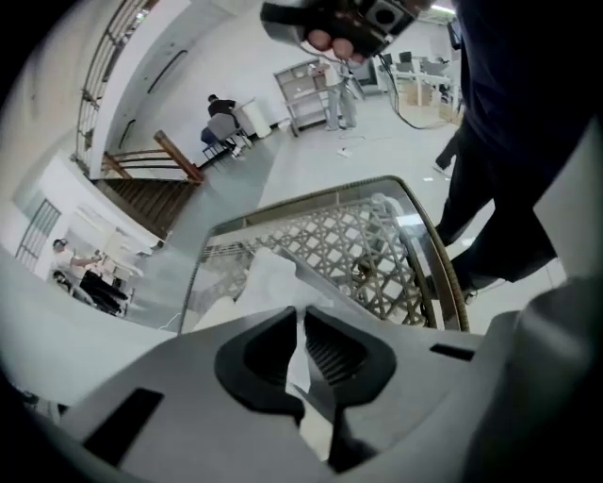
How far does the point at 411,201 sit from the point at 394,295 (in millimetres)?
137

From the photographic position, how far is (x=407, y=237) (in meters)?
0.17

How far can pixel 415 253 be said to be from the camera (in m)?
0.15

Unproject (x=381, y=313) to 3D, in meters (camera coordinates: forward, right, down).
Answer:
(0.143, 0.093, 0.084)

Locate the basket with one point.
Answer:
(377, 255)

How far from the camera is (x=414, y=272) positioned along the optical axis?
144 mm

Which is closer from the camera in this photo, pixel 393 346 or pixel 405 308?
pixel 393 346

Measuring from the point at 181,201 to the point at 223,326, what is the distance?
9.182 feet

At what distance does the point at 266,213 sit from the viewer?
38.6 cm

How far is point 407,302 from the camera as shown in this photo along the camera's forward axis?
0.13 meters

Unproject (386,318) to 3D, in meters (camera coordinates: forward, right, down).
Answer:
(0.137, 0.097, 0.088)

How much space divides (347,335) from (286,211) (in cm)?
31.0

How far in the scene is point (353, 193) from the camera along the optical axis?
0.803 ft

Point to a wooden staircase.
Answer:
(142, 183)

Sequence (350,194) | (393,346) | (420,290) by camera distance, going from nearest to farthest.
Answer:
(393,346), (420,290), (350,194)

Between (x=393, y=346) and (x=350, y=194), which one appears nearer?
(x=393, y=346)

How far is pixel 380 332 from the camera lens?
2.44 inches

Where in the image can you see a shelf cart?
(311, 93)

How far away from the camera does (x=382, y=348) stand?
5.0cm

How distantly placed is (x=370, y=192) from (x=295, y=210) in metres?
0.17
